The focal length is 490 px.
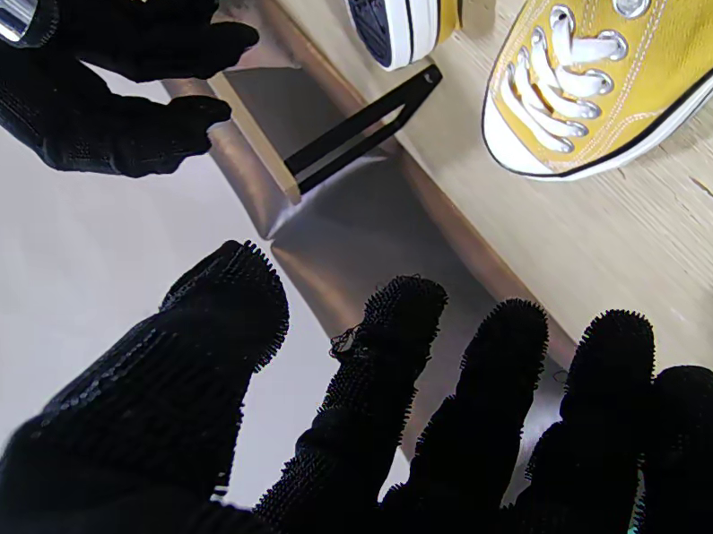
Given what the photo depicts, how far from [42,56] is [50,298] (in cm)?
49.4

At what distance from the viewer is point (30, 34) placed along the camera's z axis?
16.8 cm

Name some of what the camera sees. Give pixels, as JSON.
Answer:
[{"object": "yellow shoe", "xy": [635, 54]}]

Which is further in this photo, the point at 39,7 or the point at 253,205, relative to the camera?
the point at 253,205

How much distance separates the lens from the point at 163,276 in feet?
2.02

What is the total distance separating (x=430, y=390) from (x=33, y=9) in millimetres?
456

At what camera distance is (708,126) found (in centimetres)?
19.8

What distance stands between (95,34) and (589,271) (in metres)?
0.34

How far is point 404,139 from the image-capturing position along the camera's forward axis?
60.2 cm

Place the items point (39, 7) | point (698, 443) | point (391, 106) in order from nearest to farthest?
point (698, 443) < point (39, 7) < point (391, 106)

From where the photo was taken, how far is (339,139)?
1.353 feet

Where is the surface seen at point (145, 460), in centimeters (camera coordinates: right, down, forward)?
(-2.6, 2.4, 6.2)

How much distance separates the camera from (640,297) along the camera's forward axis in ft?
1.06

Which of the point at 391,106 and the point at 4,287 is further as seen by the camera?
the point at 4,287

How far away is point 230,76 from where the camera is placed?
744 millimetres

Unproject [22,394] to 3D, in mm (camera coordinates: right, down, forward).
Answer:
(-375, 145, 574)

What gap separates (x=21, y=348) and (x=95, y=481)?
0.65 meters

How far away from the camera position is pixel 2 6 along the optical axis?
160 mm
